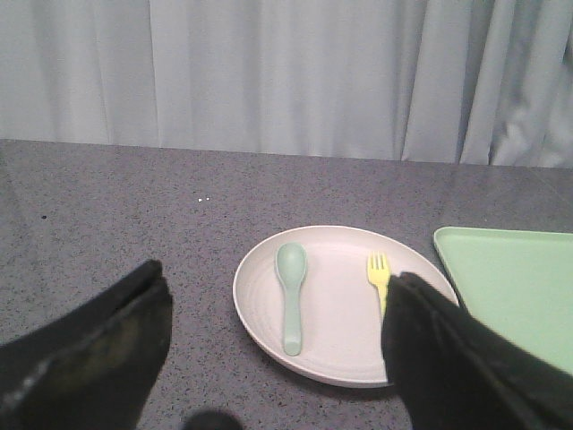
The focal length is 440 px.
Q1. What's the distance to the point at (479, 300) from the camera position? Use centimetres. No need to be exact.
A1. Roughly 48 centimetres from the viewpoint.

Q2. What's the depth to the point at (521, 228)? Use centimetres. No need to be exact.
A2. The depth is 62 centimetres.

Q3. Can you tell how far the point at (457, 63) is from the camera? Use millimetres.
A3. Around 720 millimetres.

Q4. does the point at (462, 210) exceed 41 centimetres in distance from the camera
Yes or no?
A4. yes

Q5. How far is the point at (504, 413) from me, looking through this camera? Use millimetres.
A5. Its depth is about 67 millimetres.

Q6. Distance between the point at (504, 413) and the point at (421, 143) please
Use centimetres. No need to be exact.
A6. Around 77 centimetres, point to point.

